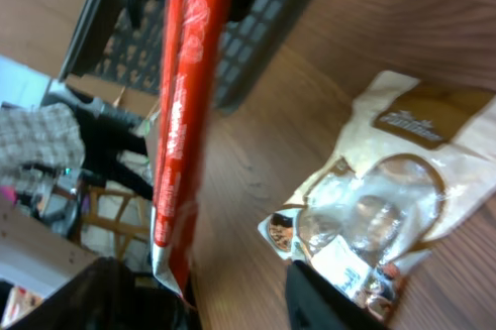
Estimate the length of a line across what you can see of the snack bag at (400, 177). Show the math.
Physical span ≈ 13.4 cm
Opposite edges: (345, 126), (455, 227)
Apparent span = √((455 − 345)² + (227 − 126)²) = 149 px
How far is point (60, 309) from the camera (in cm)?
6.3
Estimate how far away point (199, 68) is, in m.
0.088
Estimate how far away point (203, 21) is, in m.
0.090
